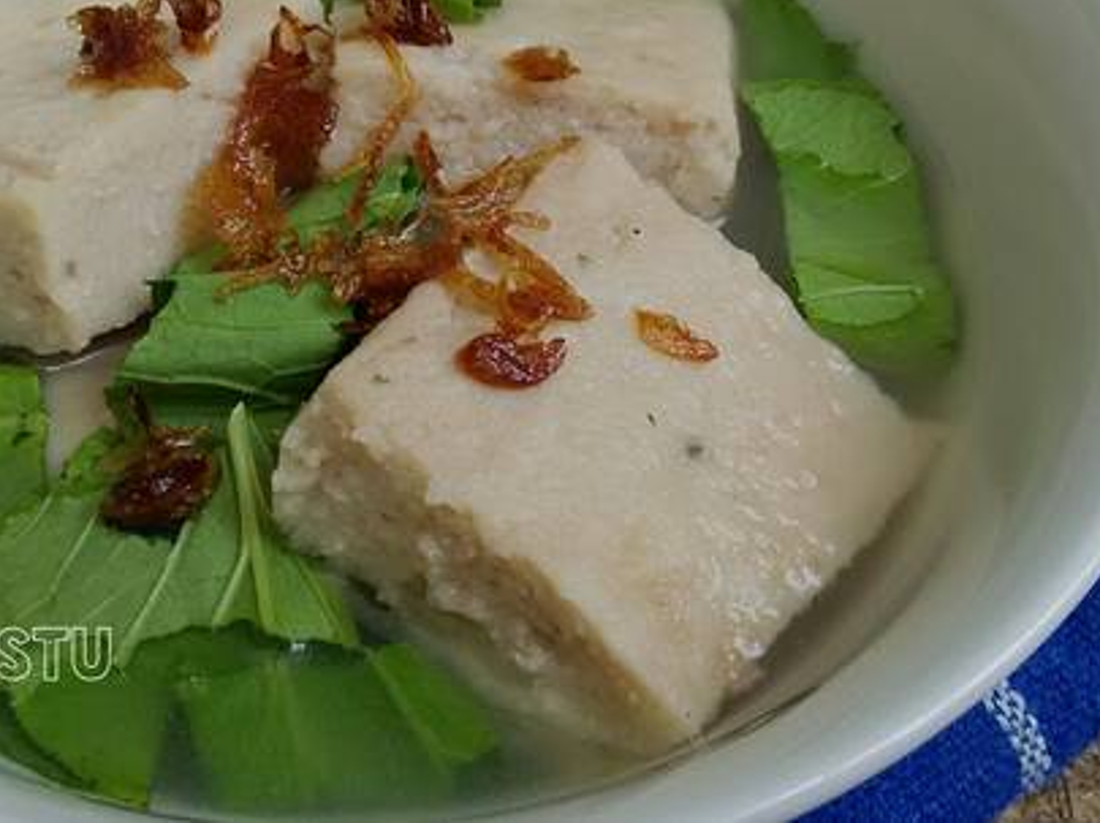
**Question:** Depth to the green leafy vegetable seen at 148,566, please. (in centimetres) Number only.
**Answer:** 28.1

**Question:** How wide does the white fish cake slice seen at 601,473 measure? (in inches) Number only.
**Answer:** 2.2

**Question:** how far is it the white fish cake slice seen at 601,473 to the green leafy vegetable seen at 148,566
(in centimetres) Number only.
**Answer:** 4.5

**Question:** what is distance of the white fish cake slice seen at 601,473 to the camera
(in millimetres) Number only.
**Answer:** 275

